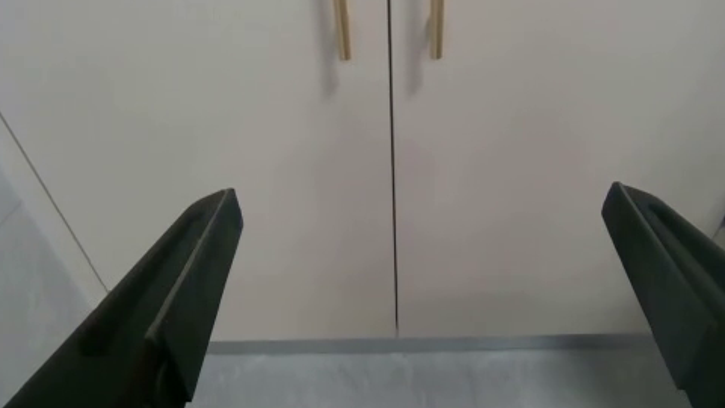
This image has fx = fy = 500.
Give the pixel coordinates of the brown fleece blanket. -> I can't spot any brown fleece blanket.
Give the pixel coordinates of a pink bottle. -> I can't find the pink bottle in this picture.
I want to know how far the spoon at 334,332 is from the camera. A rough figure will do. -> I don't see a spoon.
